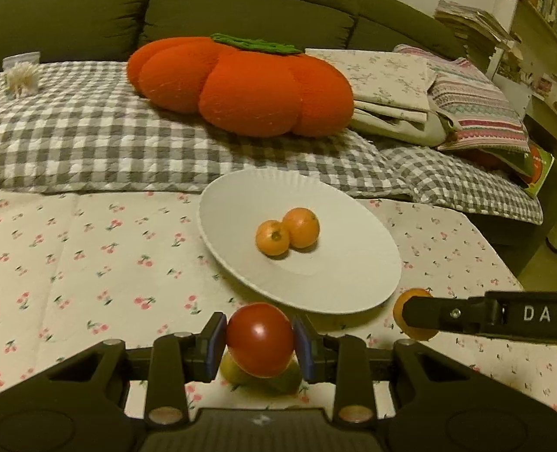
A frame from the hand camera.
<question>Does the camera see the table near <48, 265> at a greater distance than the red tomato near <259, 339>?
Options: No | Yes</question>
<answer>Yes</answer>
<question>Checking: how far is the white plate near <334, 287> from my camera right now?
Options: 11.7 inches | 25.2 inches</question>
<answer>11.7 inches</answer>
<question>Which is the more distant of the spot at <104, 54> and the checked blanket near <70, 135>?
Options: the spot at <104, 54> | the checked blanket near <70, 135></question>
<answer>the spot at <104, 54></answer>
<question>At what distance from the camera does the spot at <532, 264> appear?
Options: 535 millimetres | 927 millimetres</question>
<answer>927 millimetres</answer>
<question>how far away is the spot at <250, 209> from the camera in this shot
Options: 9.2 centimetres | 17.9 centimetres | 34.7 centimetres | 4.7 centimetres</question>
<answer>34.7 centimetres</answer>
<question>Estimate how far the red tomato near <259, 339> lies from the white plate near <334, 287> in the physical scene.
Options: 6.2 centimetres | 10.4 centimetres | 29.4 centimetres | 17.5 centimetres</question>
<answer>17.5 centimetres</answer>
